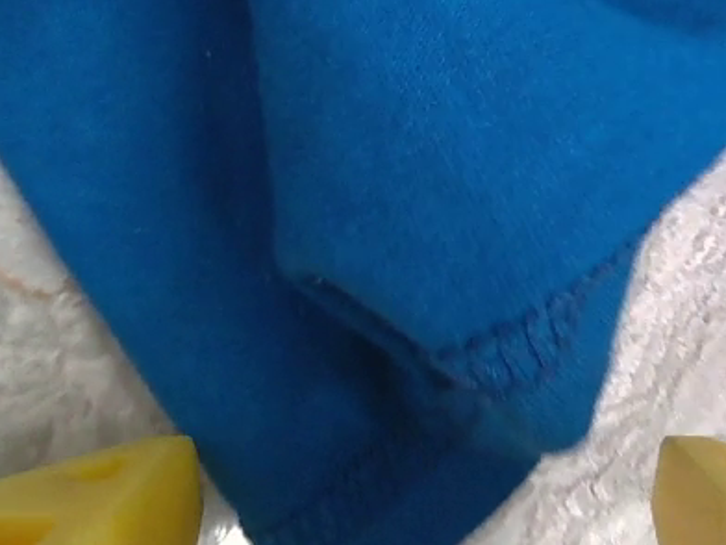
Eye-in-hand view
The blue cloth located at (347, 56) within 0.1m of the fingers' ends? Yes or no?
yes
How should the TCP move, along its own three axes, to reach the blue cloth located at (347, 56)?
0.009m left / 0.052m up / 0.010m forward
